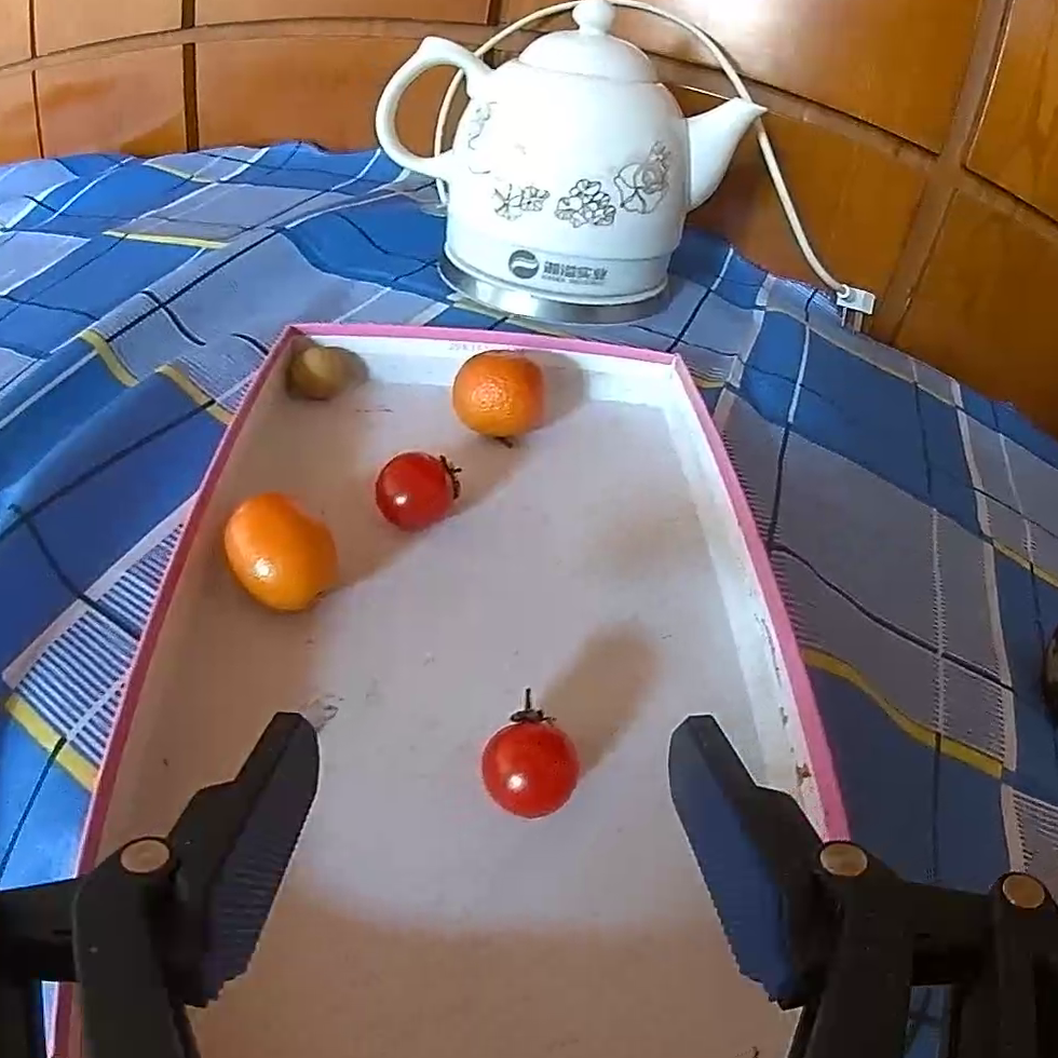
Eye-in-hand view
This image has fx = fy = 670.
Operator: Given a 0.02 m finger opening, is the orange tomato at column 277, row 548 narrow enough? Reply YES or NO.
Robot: NO
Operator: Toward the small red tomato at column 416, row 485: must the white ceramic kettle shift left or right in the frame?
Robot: left
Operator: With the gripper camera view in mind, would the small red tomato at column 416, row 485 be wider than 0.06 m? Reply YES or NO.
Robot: NO
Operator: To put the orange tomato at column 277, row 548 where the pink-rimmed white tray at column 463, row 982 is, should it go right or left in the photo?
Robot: right
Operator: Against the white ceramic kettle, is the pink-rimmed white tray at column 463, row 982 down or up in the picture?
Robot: down
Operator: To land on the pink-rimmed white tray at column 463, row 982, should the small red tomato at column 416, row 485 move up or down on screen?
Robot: down
